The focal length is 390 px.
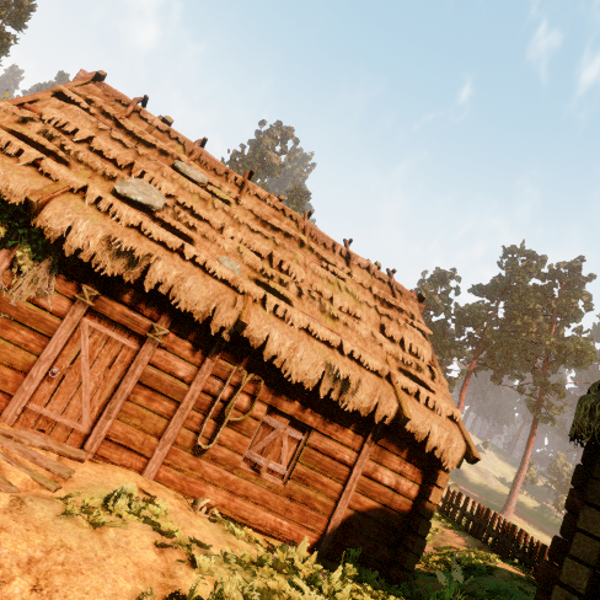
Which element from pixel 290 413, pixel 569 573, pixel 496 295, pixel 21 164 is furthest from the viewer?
pixel 496 295

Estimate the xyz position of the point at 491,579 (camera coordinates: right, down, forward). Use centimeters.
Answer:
(463, 686, 1016)

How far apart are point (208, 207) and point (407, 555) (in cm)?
906

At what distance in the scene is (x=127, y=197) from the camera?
7551mm

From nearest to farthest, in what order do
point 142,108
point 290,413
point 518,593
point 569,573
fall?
point 569,573 → point 290,413 → point 518,593 → point 142,108

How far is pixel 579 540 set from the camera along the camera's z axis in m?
5.69

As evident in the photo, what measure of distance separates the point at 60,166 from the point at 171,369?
428 cm

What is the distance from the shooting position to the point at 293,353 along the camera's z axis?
7.87 meters

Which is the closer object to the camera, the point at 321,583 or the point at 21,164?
the point at 321,583

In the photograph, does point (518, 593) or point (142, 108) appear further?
point (142, 108)

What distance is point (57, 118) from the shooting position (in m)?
7.93

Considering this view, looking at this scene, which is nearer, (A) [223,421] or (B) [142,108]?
(A) [223,421]

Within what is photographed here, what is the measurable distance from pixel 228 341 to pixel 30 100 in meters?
6.88

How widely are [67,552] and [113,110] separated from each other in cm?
1011

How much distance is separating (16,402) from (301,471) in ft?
18.0

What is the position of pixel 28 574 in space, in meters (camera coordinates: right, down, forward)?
(-2.01, 2.03, 2.74)

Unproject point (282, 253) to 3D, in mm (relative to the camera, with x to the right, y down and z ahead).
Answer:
(-512, -1213, 10278)

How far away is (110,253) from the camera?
6621 millimetres

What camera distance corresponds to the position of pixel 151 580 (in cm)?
343

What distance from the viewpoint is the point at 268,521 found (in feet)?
25.8

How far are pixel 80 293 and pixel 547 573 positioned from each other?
8.45m

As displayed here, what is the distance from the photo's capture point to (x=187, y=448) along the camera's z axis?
7.33 m

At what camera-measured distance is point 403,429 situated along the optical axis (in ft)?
30.4
